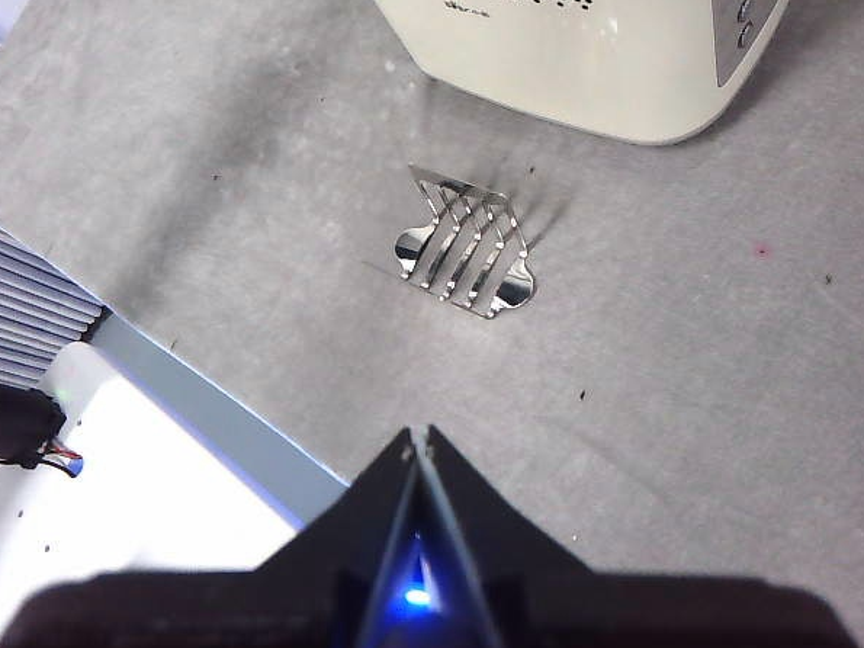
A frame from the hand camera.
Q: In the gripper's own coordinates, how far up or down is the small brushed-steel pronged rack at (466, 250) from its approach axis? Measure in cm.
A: Move the gripper 5.3 centimeters down.
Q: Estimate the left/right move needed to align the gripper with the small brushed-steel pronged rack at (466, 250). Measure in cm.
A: Maybe 3.4 centimeters to the right.
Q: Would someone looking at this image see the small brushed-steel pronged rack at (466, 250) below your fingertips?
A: No.
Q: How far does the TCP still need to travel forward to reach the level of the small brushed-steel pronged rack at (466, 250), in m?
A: 0.350 meters from the fingertips.
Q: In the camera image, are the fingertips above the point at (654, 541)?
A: Yes.
